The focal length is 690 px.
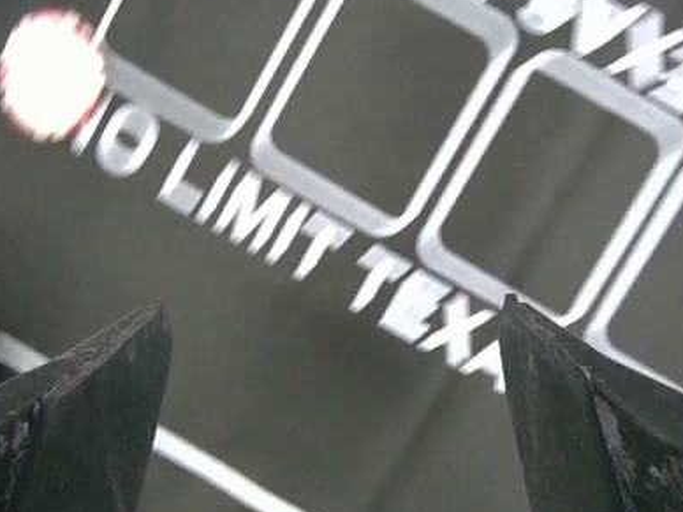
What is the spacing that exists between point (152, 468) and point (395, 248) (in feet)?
0.460

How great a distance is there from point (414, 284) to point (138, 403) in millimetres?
169

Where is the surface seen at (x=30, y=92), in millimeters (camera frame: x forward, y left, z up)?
(281, 126, 67)

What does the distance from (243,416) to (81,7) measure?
182mm

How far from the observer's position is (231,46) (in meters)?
0.278

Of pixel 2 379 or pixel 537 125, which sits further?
pixel 2 379

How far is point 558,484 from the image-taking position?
11.0cm

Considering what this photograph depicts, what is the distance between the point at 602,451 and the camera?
3.54 inches

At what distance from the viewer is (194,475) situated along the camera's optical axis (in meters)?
0.299

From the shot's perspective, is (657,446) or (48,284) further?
(48,284)

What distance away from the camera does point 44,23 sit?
11.09 inches

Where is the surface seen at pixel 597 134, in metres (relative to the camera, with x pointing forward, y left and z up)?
(0.272, -0.103, 0.049)

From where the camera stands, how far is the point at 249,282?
0.289 metres

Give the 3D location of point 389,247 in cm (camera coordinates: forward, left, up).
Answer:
(28.3, -2.0, 0.4)

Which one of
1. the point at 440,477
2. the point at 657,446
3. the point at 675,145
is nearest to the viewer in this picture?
the point at 657,446

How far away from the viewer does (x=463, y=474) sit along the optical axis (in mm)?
291

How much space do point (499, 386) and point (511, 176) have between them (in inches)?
3.40

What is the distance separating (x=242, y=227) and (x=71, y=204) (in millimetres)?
73

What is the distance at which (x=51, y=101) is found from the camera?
0.919 feet

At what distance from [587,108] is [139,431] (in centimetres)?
21.6

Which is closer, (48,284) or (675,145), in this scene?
(675,145)

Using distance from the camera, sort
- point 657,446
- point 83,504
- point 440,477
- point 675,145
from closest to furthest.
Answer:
point 657,446, point 83,504, point 675,145, point 440,477

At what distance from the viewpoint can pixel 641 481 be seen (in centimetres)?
7.7
